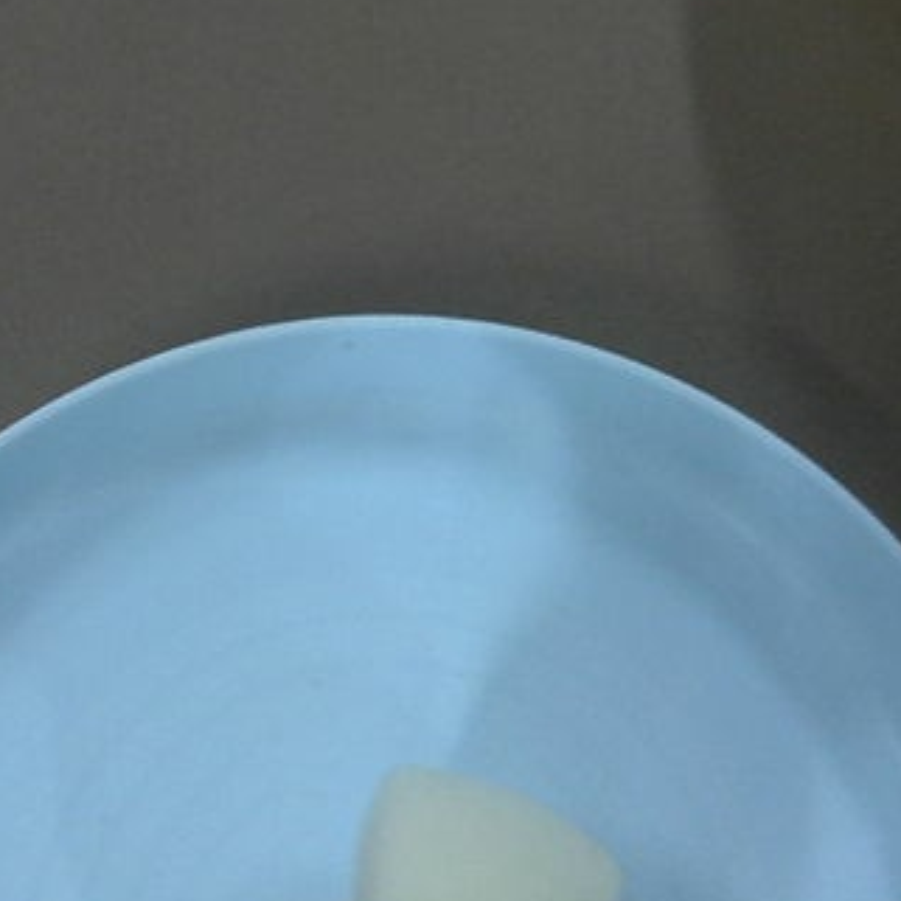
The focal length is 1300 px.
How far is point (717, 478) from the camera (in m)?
0.18
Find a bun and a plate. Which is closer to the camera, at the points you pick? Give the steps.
Bun: at (484, 891), depth: about 15.9 cm
Plate: at (178, 624), depth: about 18.8 cm
Comparison: 15.9 < 18.8
Closer: bun
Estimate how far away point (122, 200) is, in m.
0.20
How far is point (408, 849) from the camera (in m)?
0.17
